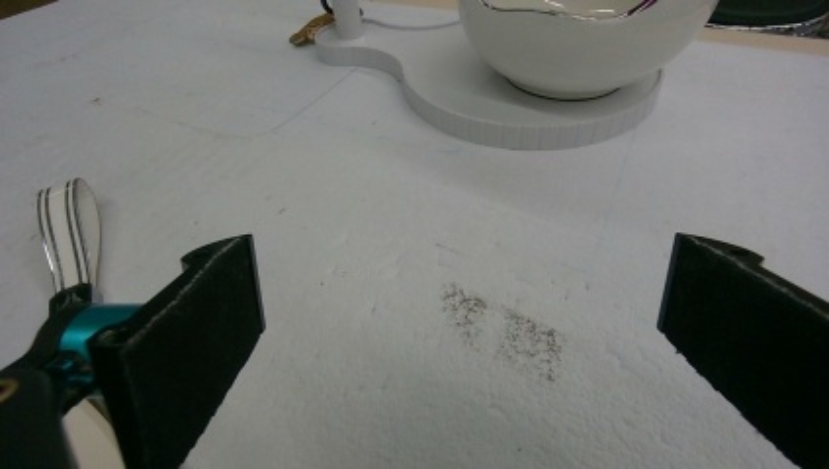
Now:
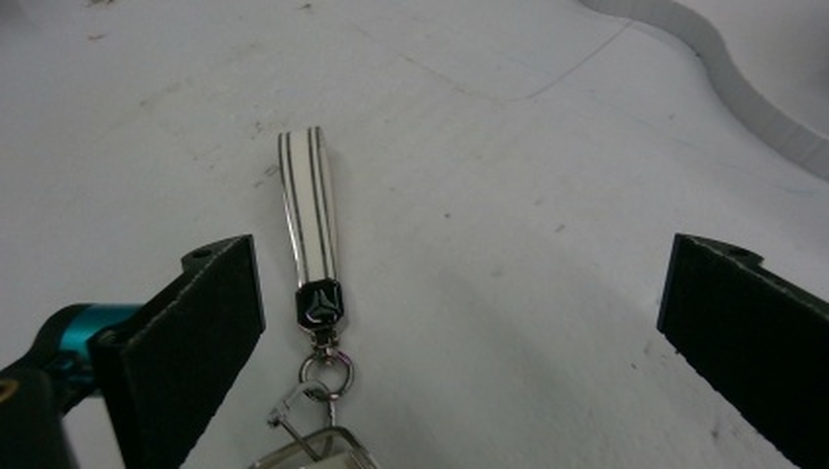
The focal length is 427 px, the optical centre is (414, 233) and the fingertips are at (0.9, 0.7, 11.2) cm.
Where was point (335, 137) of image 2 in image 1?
[109, 188]
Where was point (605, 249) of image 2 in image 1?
[312, 216]
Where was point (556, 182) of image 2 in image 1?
[283, 182]
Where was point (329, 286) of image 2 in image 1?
[80, 288]
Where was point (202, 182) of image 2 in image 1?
out of view
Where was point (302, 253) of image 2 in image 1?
[58, 272]
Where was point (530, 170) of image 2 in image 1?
[265, 178]
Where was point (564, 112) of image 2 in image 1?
[296, 135]
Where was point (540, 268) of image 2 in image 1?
[263, 240]
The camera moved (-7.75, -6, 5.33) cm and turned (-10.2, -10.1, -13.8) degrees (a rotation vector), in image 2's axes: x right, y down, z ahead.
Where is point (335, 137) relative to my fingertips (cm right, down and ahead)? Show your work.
Same point in image 1: (109, 188)
Lens distortion: small
With the camera's turn undone = (109, 188) rotated by (10.2, 10.1, 13.8) degrees = (226, 58)
Disparity in x = 226 - 335 = -109 px
Pixels from centre = 226 - 414 = -188 px
Depth = (focal length × move right - pixels from centre × move ahead) / disparity = (427 × (-7.75) - (-188) × 5.33) / (-109) = (-3309.25 - (-1002.04)) / (-109) = -2307.21 / (-109) = 21.2 cm
Right of the camera = (x - centre x) × depth / focal length = (335 - 414) × 21.2 / 427 = -3.9 cm
Down from the camera = (y - centre y) × depth / focal length = (137 - 233) × 21.2 / 427 = -4.8 cm
Offset = (right, down, depth) - fingertips = (-3.9, -4.8, 21.2) - (0.9, 0.7, 11.2) = (-4.8, -5.5, 10.0) cm
Is that point where the fingertips would close? no
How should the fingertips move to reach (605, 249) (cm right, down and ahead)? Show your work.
Same point in image 1: (312, 216)
Lens distortion: small
With the camera's turn undone = (312, 216) rotated by (10.2, 10.1, 13.8) degrees = (403, 125)
Disparity in x = 403 - 605 = -202 px
Pixels from centre = 403 - 414 = -11 px
Depth = (focal length × move right - pixels from centre × move ahead) / disparity = (427 × (-7.75) - (-11) × 5.33) / (-202) = (-3309.25 - (-58.63)) / (-202) = -3250.62 / (-202) = 16.1 cm
Right of the camera = (x - centre x) × depth / focal length = (605 - 414) × 16.1 / 427 = 7.2 cm
Down from the camera = (y - centre y) × depth / focal length = (249 - 233) × 16.1 / 427 = 0.6 cm
Offset = (right, down, depth) - fingertips = (7.2, 0.6, 16.1) - (0.9, 0.7, 11.2) = (6.3, -0.1, 4.9) cm
Is that point where the fingertips would close? no
